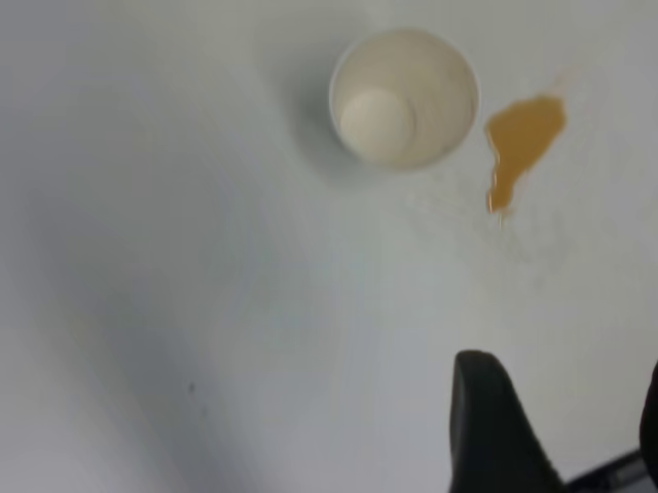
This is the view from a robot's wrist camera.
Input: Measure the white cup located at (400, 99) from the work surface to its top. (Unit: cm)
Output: 1.9 cm
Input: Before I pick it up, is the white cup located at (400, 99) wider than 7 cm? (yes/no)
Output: yes
